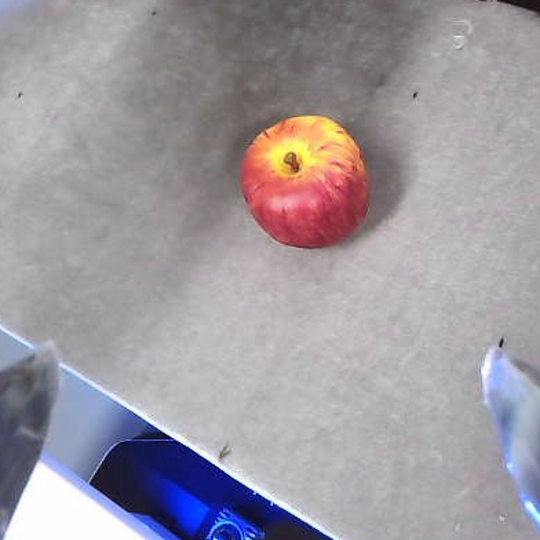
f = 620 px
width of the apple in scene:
66 mm
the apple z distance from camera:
326 mm
